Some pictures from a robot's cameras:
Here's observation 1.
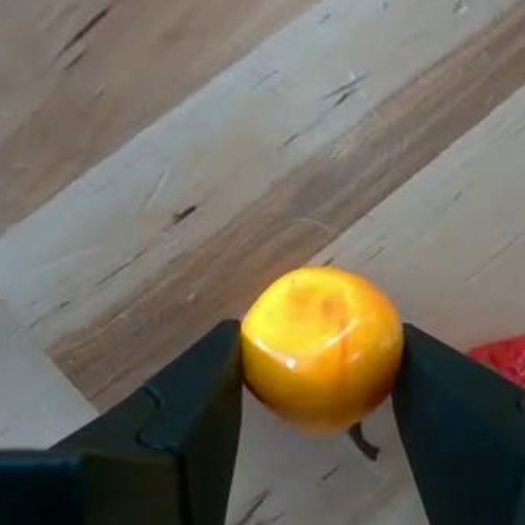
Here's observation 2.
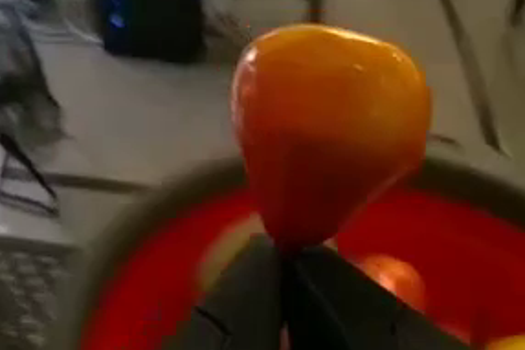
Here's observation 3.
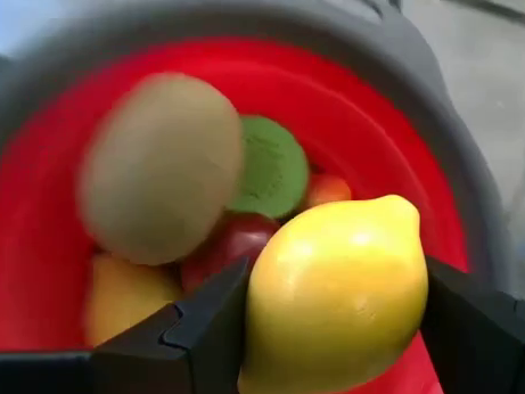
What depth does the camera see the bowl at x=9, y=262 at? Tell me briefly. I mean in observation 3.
Somewhere near 4.7 in.

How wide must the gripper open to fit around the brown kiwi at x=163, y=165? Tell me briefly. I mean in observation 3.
Something like 2.1 in.

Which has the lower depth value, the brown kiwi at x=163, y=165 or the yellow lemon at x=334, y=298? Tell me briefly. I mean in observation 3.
The yellow lemon, by the look of it.

